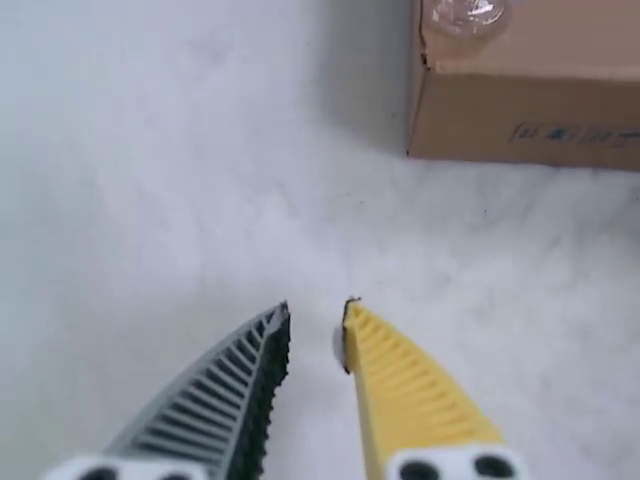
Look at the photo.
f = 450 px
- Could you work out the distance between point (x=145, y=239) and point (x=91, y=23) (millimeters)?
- 107 millimeters
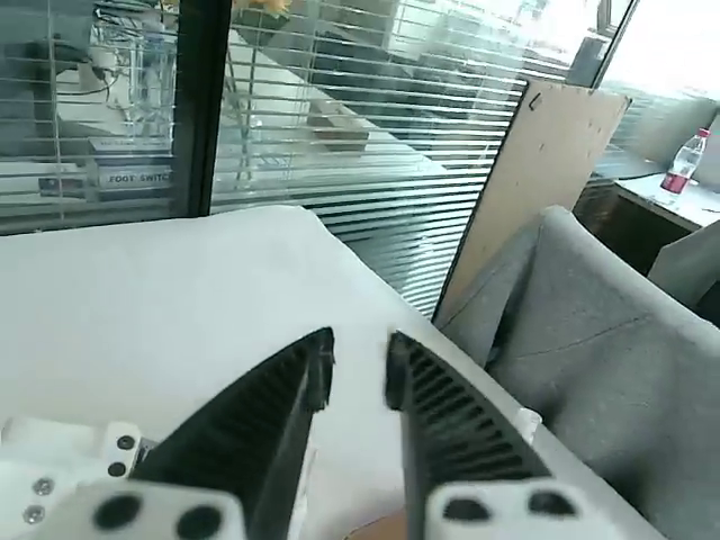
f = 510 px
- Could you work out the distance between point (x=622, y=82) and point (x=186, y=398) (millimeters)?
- 1558 millimeters
